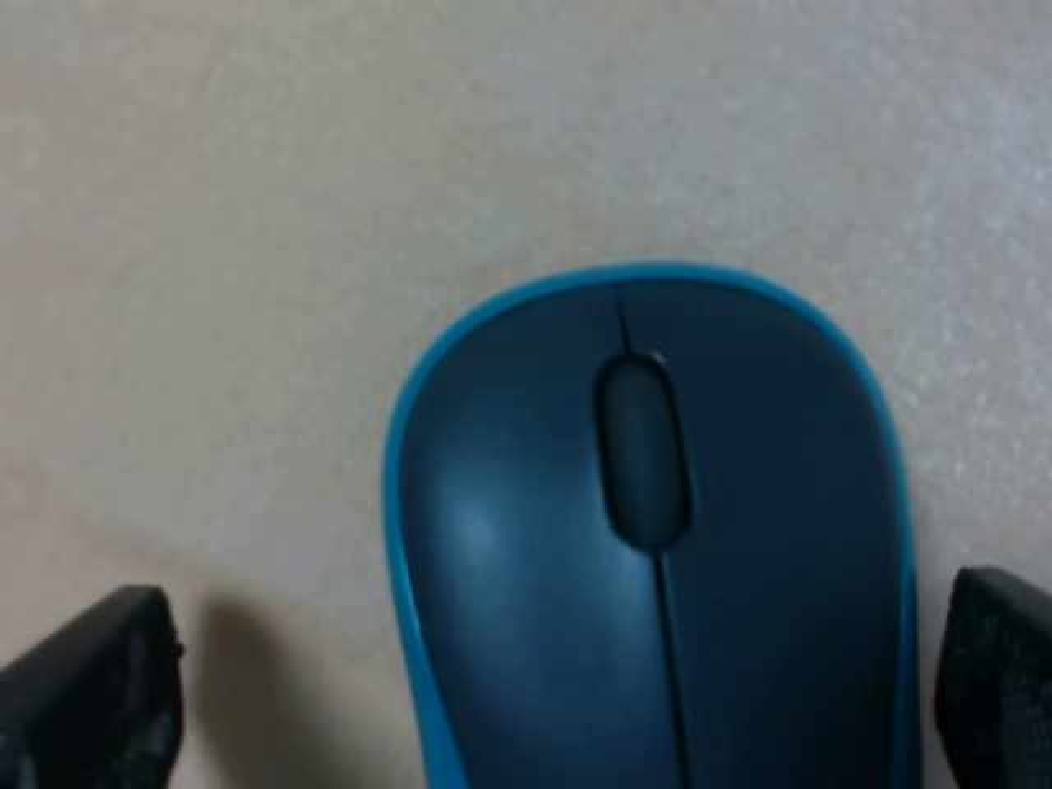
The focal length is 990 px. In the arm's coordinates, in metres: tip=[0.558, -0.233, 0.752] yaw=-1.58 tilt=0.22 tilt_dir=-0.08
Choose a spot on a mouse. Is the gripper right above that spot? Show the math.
Mouse: pixel (648, 538)
Spot straight below the gripper: (559, 655)
Error right in the picture ≈ 0.008 m
Error up in the picture ≈ 0.020 m
Picture right, in the arm's axes = (cos(yaw), sin(yaw)) = (cos(-1.58), sin(-1.58)) = (-0.009, -1.000)
Picture up, in the arm's axes = (-sin(yaw), cos(yaw)) = (1.000, -0.009)
Move = error right × picture right + error up × picture up = 0.008 × (-0.009, -1.000) + 0.020 × (1.000, -0.009) = (0.020, -0.008) m
Goal = tip + move = (0.558, -0.233) + (0.020, -0.008) = (0.578, -0.241) m
Distance to move = √(0.020² + (-0.008)²) = 0.022 m
Lined up (within 0.02 m)? 0.022 ≥ 0.02, so no
